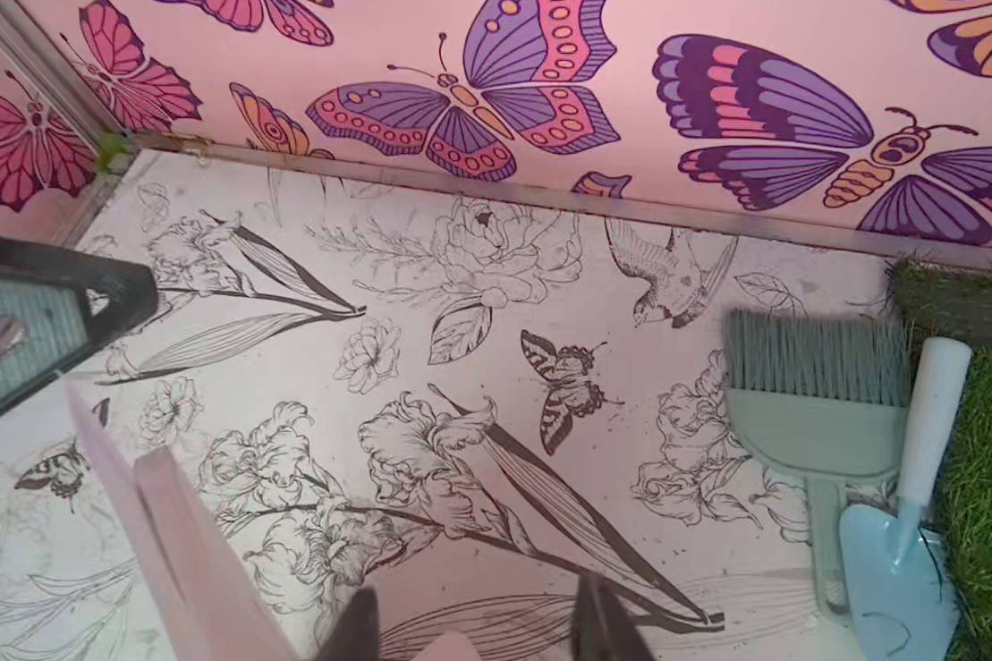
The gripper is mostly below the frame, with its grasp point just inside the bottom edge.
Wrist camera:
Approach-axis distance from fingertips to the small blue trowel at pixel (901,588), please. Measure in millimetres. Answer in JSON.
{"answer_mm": 186}
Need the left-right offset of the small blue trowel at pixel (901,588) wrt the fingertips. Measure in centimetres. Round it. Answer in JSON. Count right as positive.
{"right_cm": 25}
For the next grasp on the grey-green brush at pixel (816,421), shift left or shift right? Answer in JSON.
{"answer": "right"}
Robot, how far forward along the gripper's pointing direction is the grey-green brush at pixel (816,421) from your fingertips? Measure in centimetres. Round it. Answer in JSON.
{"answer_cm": 27}
